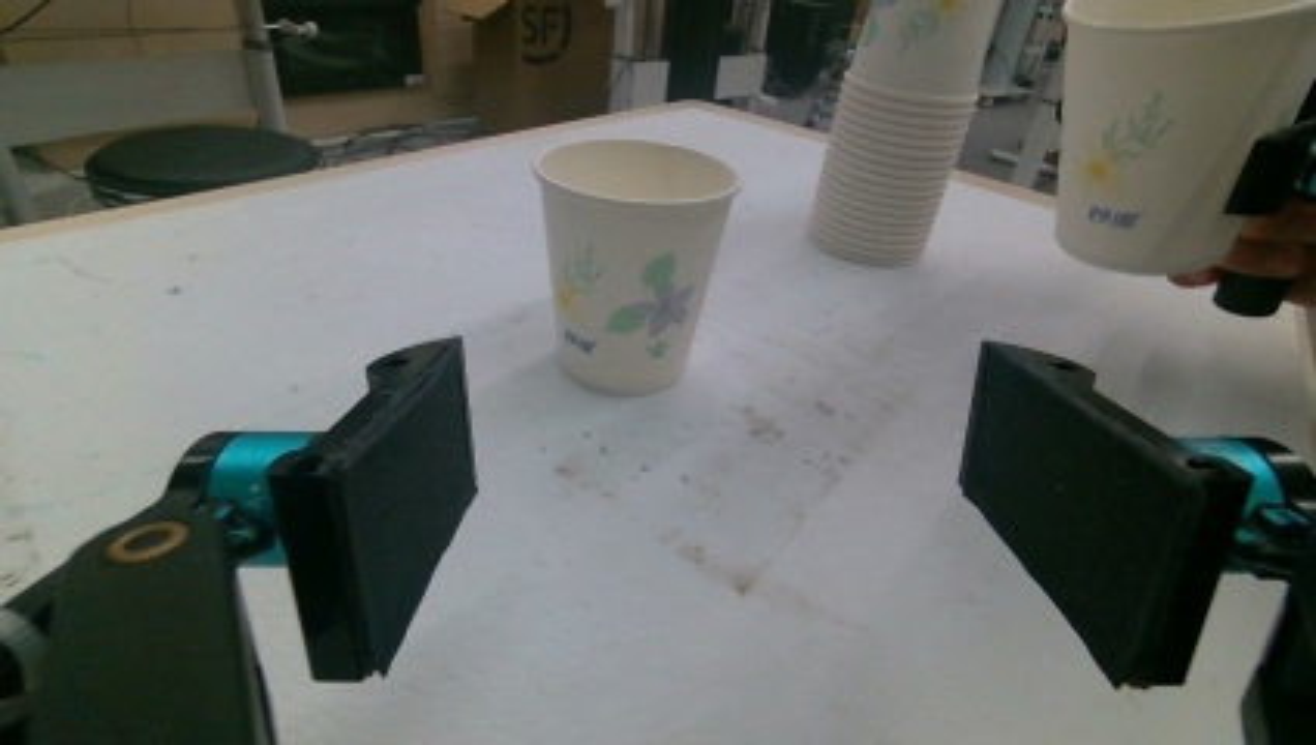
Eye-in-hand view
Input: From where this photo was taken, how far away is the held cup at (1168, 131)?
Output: Approximately 20.1 cm.
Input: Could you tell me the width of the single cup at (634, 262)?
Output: Approximately 5.8 cm.
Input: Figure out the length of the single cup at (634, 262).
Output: Approximately 10.0 cm.
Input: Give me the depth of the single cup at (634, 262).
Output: Approximately 22.4 cm.
